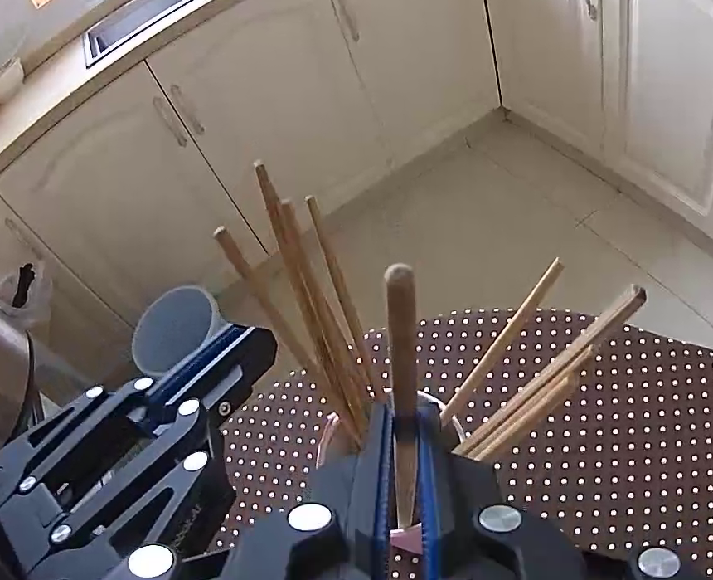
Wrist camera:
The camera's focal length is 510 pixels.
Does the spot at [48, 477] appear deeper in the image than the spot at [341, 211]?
no
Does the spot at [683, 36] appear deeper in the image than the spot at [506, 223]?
no
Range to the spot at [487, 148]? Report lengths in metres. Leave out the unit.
1.5
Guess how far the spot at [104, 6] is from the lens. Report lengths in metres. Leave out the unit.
1.2
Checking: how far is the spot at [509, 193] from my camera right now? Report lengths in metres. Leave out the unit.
1.4
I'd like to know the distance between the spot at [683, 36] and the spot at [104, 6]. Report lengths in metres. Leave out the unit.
1.5
